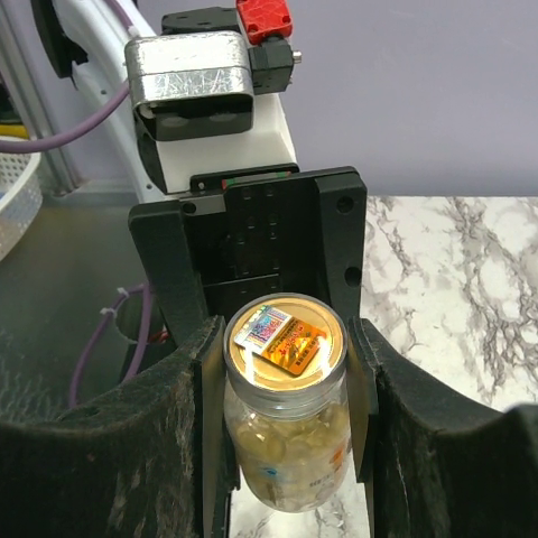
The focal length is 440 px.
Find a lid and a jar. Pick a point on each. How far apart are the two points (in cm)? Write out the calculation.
Lid: at (268, 386), depth ≈ 12.7 cm
Jar: at (286, 404), depth ≈ 13.0 cm
Offset in the image plane ≈ 0.8 cm
Depth offset = 13.0 − 12.7 = 0.3 cm
Distance = √(offset in the image plane² + depth offset²) = √(0.8² + 0.3²) = 0.9 cm
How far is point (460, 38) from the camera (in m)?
0.61
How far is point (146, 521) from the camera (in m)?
0.07
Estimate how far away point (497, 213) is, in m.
0.72
